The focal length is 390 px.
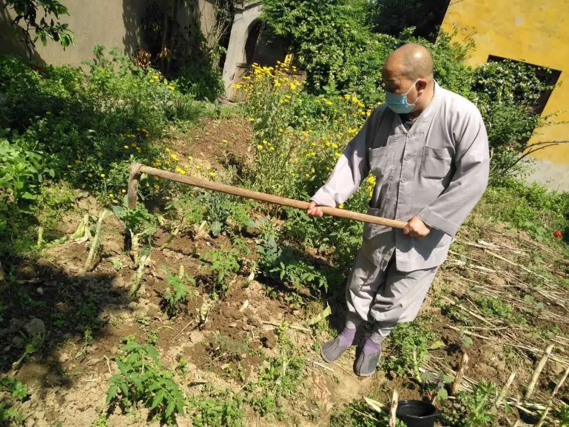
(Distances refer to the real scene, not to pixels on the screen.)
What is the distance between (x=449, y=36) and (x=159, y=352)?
33.2 ft

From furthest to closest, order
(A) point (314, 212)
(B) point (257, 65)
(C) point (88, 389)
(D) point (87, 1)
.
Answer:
(D) point (87, 1) > (B) point (257, 65) > (A) point (314, 212) > (C) point (88, 389)

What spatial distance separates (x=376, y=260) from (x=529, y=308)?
2.77 meters

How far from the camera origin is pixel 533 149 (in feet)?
30.5

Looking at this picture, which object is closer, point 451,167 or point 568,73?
point 451,167

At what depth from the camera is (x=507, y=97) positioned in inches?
365

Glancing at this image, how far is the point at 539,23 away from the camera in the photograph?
8898 mm

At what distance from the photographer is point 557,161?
9.23 m

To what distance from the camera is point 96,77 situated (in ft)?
19.8

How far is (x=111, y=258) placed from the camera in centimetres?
318

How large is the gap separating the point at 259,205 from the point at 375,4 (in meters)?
17.4

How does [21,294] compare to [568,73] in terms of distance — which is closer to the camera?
[21,294]

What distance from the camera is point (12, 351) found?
89.4 inches

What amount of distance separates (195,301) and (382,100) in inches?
299

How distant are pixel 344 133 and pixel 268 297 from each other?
2.22m

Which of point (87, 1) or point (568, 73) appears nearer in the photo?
point (87, 1)

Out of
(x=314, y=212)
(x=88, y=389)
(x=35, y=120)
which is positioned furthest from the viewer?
(x=35, y=120)

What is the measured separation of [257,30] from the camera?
12422 mm

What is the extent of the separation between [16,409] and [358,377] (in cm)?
226

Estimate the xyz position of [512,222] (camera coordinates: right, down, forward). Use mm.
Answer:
(3924, 149, 6707)

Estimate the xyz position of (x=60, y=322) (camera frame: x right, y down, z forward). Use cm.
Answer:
(-142, 69, 247)

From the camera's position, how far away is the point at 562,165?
30.3 ft

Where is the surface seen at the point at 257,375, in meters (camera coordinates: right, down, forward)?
(-0.19, 1.13, 2.72)
